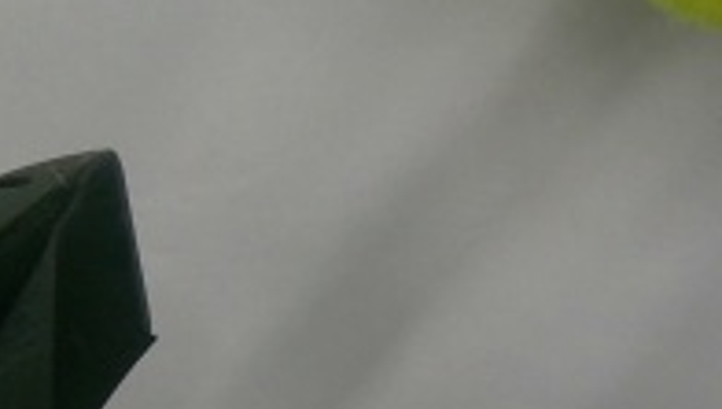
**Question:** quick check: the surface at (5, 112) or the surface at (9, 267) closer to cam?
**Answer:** The surface at (9, 267).

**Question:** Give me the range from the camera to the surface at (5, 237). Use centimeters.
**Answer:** 7.3 centimeters.

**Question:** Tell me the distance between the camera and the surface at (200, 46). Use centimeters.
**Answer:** 19.3 centimeters.

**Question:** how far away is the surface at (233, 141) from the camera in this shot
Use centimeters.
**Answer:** 19.5 centimeters.

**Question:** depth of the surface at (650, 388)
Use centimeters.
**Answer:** 19.4 centimeters.

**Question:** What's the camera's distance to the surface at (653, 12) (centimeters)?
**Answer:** 18.2 centimeters.

